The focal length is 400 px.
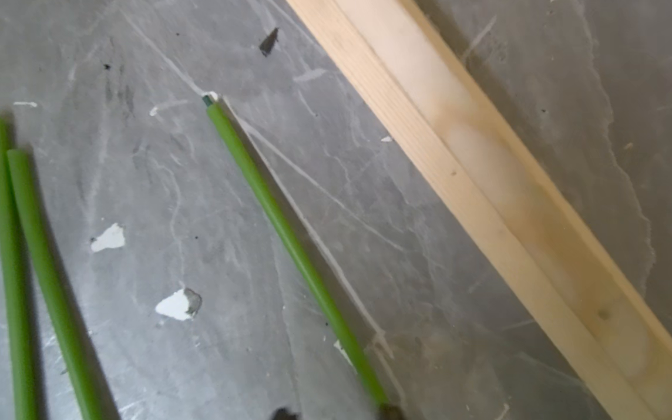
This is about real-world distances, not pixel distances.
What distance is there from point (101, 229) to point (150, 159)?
2.6cm

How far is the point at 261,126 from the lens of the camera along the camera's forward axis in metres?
0.134

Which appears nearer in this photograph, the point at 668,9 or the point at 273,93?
the point at 273,93

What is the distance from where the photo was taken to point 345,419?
13.3 cm

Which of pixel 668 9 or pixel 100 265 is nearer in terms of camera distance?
pixel 100 265

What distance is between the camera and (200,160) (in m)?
0.132

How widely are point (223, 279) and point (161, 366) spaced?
32 mm

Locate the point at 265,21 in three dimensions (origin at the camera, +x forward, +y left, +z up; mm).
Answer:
(136, 25, 61)

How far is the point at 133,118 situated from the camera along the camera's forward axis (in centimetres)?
13.0

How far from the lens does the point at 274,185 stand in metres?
0.134

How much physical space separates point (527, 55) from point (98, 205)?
0.518 feet

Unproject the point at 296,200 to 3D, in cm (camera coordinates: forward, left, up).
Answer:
(13.5, 1.3, 0.3)

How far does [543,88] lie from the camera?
5.81 inches

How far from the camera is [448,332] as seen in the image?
0.455 ft

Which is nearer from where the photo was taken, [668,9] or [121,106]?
[121,106]

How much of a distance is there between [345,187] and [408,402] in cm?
7.1

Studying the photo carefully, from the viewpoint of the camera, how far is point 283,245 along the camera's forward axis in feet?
0.438

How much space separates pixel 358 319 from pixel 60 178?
4.18 inches

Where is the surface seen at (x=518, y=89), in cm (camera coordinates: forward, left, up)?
(14.6, -6.7, 4.1)

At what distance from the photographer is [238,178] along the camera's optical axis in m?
0.133
